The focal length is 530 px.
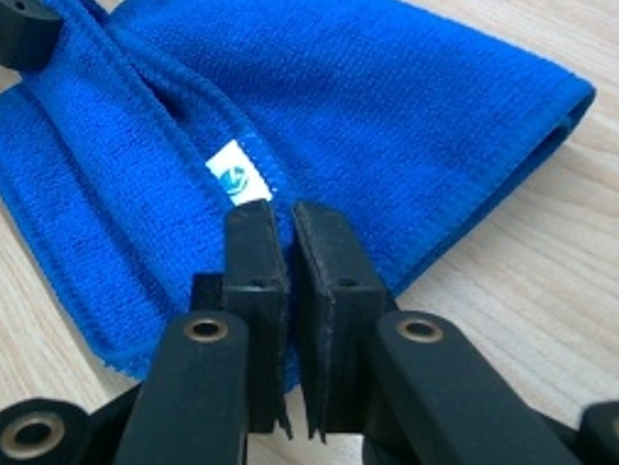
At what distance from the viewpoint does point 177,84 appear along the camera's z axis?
0.494 feet

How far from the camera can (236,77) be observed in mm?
162

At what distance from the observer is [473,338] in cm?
13.9

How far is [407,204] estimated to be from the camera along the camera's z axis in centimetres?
12.3

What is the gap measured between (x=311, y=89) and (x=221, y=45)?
0.111ft

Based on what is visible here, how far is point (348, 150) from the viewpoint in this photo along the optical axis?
14.3cm

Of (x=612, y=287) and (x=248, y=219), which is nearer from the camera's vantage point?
(x=248, y=219)

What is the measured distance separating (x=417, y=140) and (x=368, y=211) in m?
0.02

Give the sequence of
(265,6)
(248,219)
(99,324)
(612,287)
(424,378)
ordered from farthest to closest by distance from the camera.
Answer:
1. (265,6)
2. (612,287)
3. (99,324)
4. (248,219)
5. (424,378)

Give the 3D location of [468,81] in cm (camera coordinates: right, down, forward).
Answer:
(3.9, -3.8, 13.8)

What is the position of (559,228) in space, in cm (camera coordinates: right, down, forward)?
(6.7, -0.1, 15.5)

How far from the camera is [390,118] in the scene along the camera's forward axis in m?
0.14

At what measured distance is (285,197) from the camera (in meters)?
0.12

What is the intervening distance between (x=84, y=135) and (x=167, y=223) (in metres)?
0.05

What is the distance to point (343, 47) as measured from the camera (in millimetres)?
157

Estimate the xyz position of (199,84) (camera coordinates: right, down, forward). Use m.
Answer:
(-0.031, -0.041, 0.143)

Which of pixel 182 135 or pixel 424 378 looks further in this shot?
pixel 182 135

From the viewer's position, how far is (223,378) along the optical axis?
0.199 feet

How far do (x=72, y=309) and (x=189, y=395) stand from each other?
8.4 cm

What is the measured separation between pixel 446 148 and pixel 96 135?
3.62 inches

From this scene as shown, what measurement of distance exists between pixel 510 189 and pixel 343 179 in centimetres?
5.2

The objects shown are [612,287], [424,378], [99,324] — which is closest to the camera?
[424,378]
